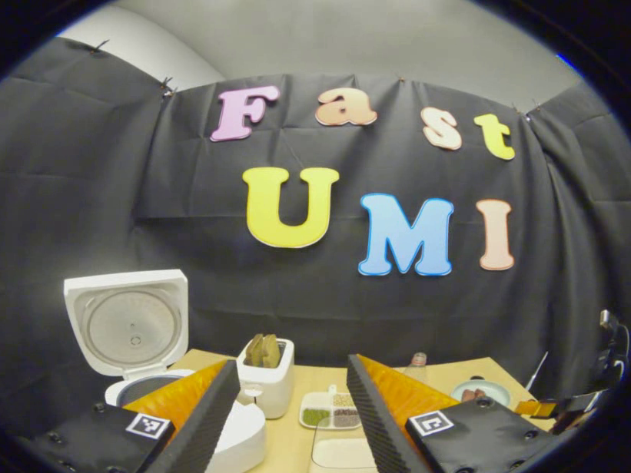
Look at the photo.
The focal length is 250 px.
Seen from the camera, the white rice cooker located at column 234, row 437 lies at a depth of 23.1 cm.
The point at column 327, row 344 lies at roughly 87.6 cm from the camera.
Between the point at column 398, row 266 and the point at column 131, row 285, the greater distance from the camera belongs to the point at column 398, row 266.
